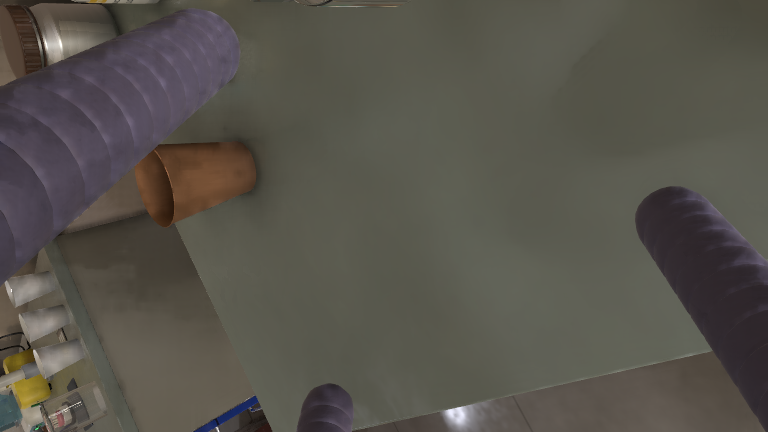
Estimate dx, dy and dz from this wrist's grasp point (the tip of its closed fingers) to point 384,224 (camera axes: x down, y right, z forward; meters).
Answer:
(0.001, -0.004, 0.216)

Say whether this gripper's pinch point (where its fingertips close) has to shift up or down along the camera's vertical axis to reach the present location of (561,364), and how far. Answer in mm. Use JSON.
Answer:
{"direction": "down", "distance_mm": 77}

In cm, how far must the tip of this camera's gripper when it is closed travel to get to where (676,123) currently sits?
14.6

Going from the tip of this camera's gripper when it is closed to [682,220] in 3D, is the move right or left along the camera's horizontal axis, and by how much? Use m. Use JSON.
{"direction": "right", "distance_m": 0.059}

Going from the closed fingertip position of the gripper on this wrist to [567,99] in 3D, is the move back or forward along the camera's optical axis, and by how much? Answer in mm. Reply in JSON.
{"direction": "forward", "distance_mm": 104}

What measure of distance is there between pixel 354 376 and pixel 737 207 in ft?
1.018

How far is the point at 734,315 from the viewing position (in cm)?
8.8

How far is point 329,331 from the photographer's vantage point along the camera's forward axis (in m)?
0.440

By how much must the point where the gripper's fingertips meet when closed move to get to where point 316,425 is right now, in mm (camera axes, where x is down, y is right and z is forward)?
(56, -24, 12)

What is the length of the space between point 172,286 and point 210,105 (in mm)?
912

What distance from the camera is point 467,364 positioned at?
337 millimetres

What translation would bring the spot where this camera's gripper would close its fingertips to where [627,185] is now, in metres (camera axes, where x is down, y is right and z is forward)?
(-0.019, 0.107, 0.096)

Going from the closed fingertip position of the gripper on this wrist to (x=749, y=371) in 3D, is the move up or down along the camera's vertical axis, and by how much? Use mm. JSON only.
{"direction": "down", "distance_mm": 19}

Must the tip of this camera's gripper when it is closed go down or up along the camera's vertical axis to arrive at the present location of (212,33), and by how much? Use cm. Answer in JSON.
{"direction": "up", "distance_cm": 4.1}

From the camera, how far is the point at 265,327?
20.40 inches

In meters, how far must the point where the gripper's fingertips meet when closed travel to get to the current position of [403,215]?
0.201

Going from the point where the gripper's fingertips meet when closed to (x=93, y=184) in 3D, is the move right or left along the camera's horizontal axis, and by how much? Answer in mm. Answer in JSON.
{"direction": "left", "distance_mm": 39}

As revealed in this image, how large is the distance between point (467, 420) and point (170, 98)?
5.631 feet

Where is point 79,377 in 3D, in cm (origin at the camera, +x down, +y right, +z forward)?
(39.2, -73.8, 125.5)

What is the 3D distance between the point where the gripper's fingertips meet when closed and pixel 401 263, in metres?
0.216
